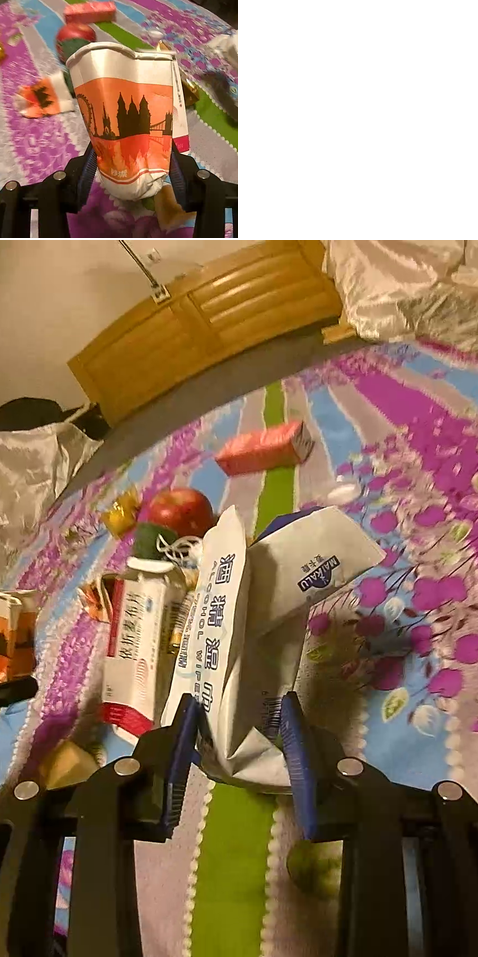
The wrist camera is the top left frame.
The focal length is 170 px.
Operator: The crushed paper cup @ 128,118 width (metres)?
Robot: 0.053 metres.
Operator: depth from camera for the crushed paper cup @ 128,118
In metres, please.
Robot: 0.087 metres.
